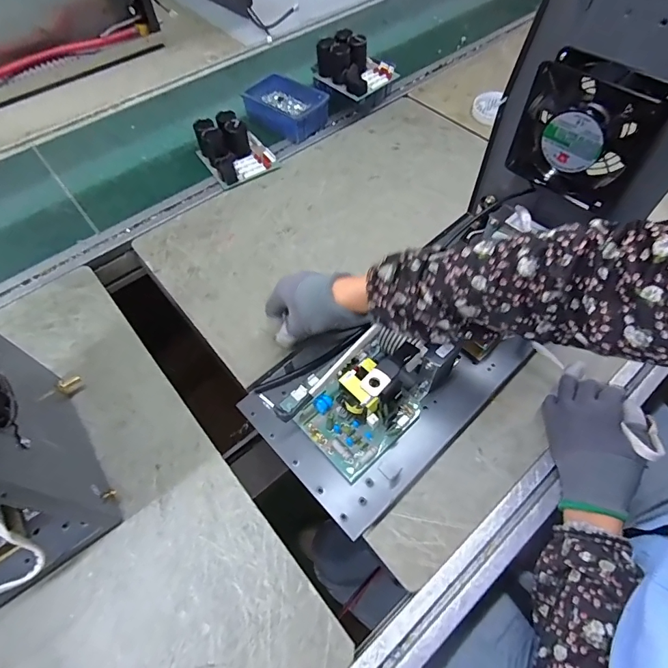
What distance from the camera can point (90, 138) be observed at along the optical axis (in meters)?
0.782

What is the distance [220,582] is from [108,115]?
877 mm

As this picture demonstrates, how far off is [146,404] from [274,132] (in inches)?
22.15

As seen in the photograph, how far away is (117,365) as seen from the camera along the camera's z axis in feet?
1.692

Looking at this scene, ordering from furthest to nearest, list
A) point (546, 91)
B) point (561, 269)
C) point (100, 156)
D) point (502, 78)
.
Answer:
1. point (502, 78)
2. point (100, 156)
3. point (546, 91)
4. point (561, 269)

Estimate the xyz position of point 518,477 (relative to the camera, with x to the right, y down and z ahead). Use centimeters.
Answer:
(19.4, 15.2, 43.0)

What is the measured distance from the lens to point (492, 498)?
42.0 centimetres

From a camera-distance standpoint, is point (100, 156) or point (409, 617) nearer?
point (409, 617)

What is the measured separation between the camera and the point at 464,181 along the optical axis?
2.244 ft

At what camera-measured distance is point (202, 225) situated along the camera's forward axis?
0.643 m

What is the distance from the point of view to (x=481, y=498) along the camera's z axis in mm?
421

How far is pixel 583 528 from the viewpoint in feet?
1.213

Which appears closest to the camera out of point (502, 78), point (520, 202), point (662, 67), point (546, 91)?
point (662, 67)

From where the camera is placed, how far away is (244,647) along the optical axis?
1.190 feet

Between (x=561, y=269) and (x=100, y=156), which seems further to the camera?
(x=100, y=156)

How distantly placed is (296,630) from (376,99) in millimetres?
832

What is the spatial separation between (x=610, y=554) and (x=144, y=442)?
1.554ft

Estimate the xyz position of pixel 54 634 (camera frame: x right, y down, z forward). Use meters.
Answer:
(-0.255, 0.274, 0.371)

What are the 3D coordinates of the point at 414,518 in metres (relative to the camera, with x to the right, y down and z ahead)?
(0.082, 0.188, 0.414)

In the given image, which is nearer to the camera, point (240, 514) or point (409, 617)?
point (409, 617)

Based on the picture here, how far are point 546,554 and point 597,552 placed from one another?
0.052 meters

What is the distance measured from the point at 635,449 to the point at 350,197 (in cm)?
51.0

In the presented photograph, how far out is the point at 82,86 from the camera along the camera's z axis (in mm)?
842
